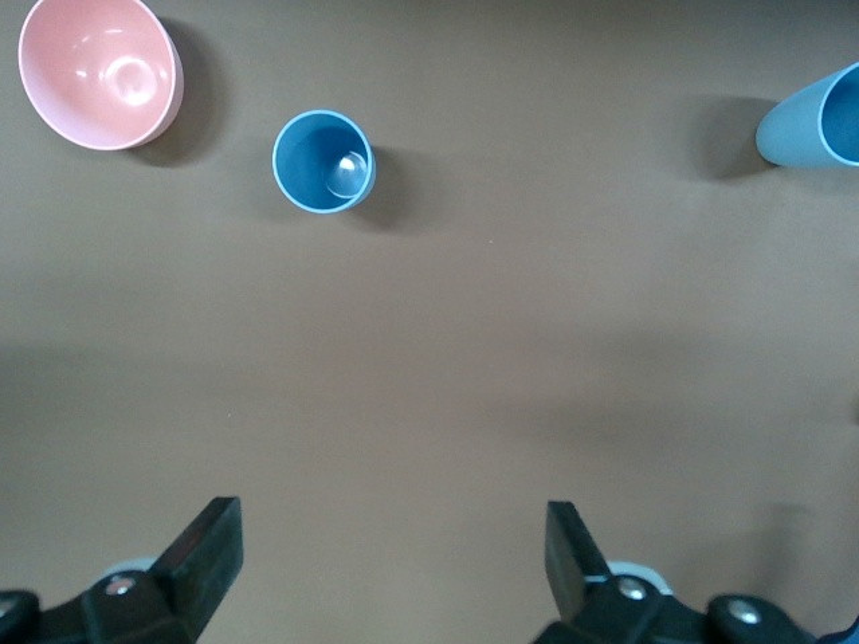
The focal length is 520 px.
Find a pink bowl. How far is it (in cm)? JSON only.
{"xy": [101, 71], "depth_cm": 48.1}
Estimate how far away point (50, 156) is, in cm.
51.4
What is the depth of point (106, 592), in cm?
10.2
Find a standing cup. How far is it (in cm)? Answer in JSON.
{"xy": [324, 160], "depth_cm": 50.0}
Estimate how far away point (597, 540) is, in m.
0.588
